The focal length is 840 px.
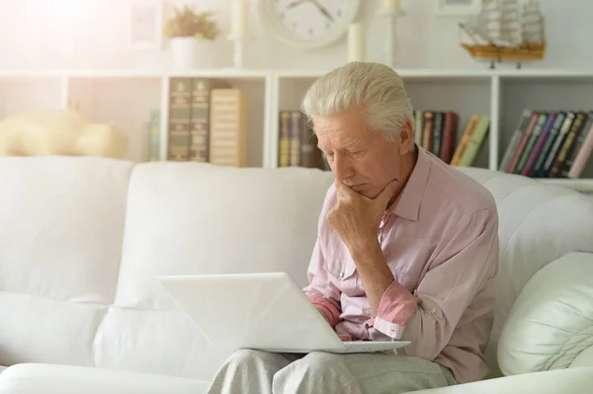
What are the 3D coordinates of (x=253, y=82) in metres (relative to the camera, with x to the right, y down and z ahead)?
(-0.16, -0.43, 3.20)

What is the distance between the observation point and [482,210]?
5.50 ft

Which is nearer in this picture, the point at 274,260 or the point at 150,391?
the point at 150,391

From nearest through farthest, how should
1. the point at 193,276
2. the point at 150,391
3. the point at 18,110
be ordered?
1. the point at 193,276
2. the point at 150,391
3. the point at 18,110

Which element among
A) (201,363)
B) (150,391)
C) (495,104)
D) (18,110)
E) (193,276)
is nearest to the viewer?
(193,276)

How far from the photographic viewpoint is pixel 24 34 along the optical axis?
136 inches

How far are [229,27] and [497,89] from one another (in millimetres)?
1066

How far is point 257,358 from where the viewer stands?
1565 millimetres

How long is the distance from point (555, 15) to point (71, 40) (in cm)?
186

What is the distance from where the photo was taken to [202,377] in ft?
7.12

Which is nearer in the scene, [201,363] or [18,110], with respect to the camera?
[201,363]

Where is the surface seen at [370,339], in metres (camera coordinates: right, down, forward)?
(0.15, 0.30, 1.75)

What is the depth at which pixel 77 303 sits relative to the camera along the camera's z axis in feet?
7.77

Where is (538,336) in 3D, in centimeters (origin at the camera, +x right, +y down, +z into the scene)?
(44, 26, 156)

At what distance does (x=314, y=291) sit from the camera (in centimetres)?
195

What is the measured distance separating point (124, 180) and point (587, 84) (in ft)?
5.31

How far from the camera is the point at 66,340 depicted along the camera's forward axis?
2309 millimetres

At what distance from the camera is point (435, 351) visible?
1.64m

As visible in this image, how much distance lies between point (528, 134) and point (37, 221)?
5.11 ft

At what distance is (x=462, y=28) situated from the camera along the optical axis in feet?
9.44

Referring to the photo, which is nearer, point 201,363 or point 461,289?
point 461,289

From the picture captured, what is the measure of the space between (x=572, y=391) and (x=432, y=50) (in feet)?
6.22

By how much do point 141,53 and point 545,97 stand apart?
5.04 feet
